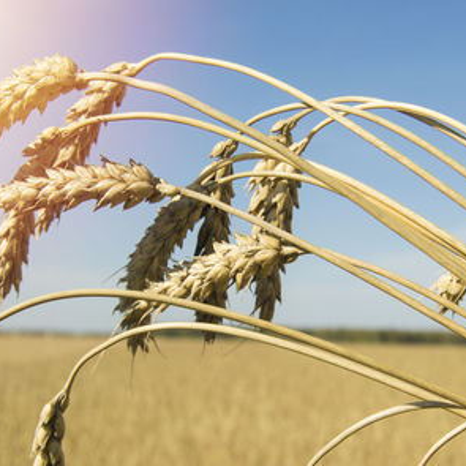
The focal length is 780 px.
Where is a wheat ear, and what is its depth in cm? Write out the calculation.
Pixel: (275, 214)
Endpoints: (266, 319), (281, 120)
Span in the image = √((281 - 266)² + (319 - 120)²) = 200 px
Actual span ≈ 9.7 cm
Distance from the camera = focal length × actual span / span in the image = 780 × 9.7 / 200 = 37.8 cm
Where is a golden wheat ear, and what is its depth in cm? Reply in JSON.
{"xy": [15, 100], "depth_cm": 35.6}
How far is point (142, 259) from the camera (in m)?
0.352
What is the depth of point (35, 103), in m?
0.355
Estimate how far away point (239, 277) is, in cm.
32.0
